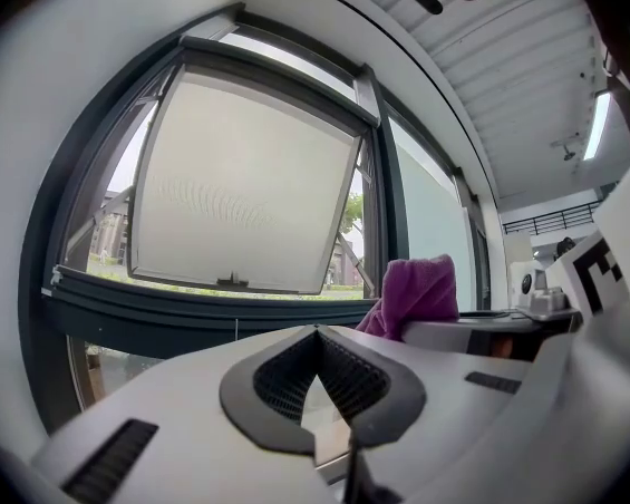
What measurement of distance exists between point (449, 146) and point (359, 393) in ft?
7.094

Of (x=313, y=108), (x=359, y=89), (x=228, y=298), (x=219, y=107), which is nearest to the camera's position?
(x=228, y=298)

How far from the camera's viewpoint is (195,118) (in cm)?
39.3

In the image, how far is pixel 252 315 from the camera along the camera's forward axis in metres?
0.281

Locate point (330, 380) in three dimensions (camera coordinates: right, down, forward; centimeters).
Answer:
(0.9, 7.9, 9.0)

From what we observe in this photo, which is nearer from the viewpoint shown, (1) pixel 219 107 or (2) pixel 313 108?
(1) pixel 219 107

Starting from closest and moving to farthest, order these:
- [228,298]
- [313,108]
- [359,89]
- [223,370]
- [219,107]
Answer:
[223,370], [228,298], [219,107], [313,108], [359,89]

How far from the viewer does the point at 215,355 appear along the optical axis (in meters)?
0.067

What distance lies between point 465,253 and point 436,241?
0.767 metres

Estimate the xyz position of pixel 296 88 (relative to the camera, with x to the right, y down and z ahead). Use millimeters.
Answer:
(-67, -563, 434)

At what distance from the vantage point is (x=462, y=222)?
1.394 m

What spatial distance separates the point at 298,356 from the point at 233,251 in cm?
55.4

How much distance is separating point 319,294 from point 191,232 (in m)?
0.568

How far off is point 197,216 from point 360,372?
0.606 metres

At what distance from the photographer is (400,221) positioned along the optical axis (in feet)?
1.649

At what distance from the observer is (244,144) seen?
0.492 m

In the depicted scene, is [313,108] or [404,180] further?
[404,180]

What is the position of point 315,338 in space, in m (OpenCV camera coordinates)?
(0.000, 0.055, 0.101)

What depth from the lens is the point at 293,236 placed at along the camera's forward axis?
0.656 meters

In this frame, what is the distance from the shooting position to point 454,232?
1.220 m

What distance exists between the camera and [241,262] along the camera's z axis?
582mm

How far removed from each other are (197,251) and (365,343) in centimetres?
60.0

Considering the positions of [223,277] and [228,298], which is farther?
[223,277]
